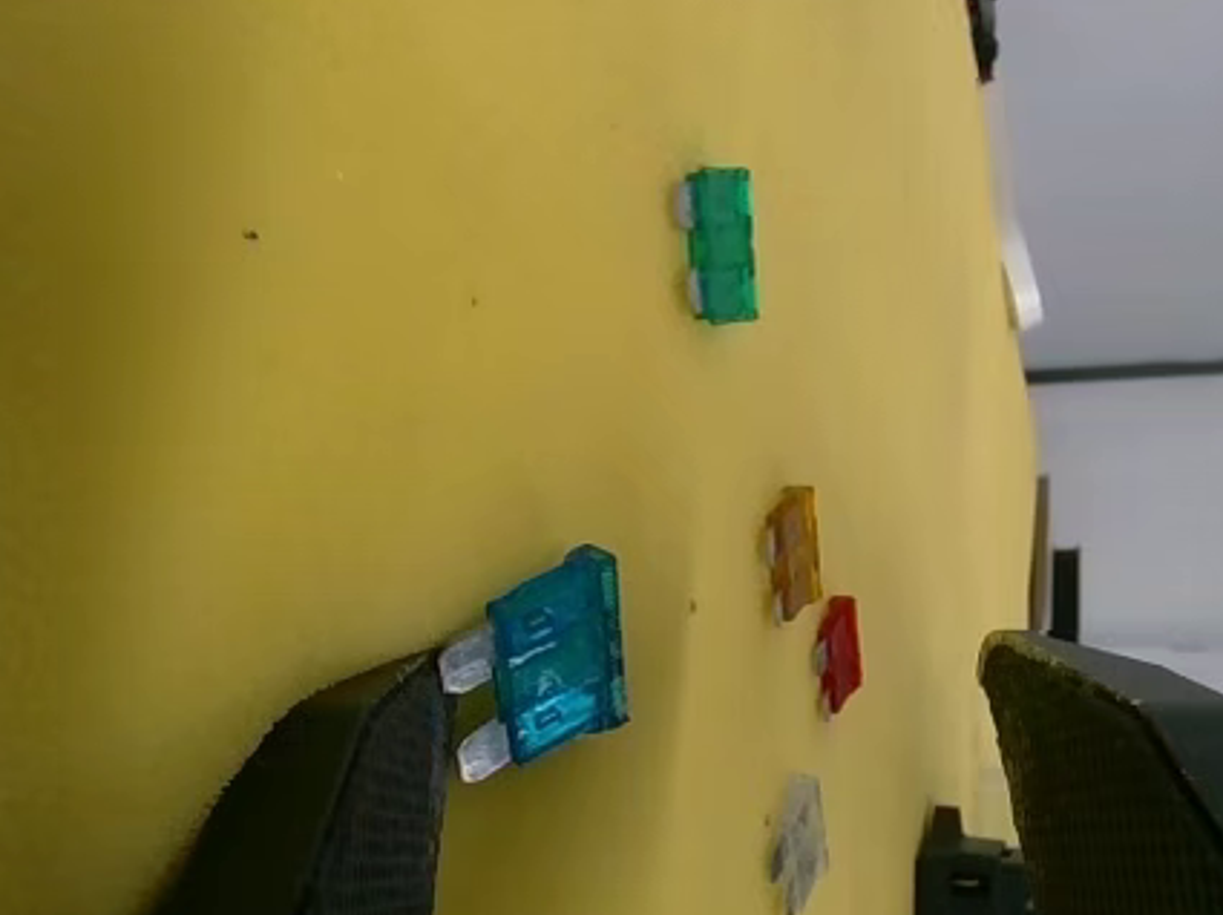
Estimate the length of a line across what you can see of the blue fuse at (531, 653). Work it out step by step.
Actual size ≈ 1.4 cm
Edges: (508, 594), (566, 738)
Size in the image = sqrt((566 - 508)^2 + (738 - 594)^2) = 155 px
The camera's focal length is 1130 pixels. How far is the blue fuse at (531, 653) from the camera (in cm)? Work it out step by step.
Depth = focal length * actual size / size in the image = 1130 * 1.4 / 155 = 10.2 cm
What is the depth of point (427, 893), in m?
0.080
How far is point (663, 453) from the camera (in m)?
0.138
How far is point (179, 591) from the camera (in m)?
0.072
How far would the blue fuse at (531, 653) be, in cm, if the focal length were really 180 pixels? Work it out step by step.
Depth = focal length * actual size / size in the image = 180 * 1.4 / 155 = 1.6 cm
